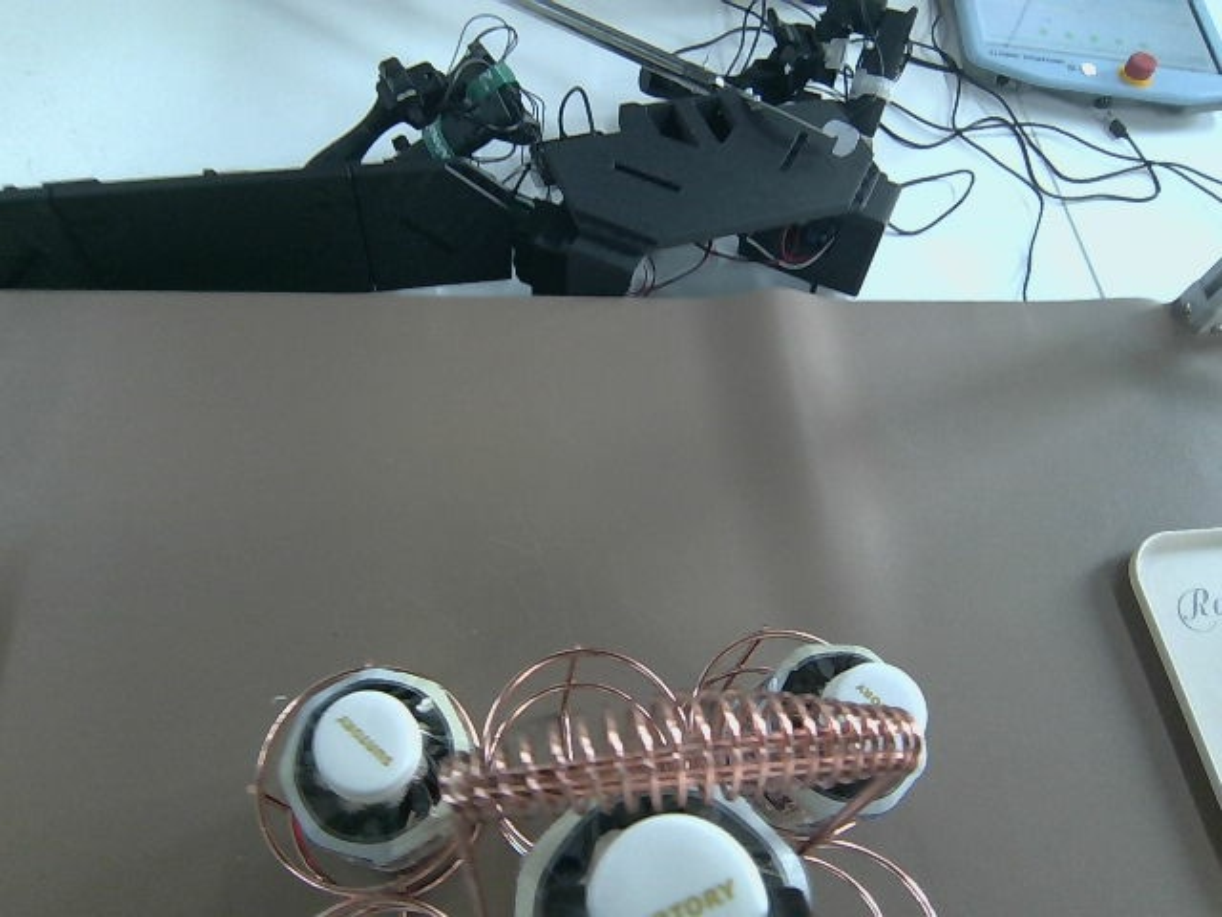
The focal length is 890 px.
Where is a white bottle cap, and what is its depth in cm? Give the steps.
Position in the image: (676, 864)
Edges: (596, 865), (755, 865)
Apparent span = 755 - 596 = 159 px
Physical span ≈ 3.6 cm
Depth = focal length · physical span / apparent span = 890 · 3.6 / 159 = 20.2 cm
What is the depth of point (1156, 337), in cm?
65.8
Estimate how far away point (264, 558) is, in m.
0.50
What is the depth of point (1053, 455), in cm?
59.8
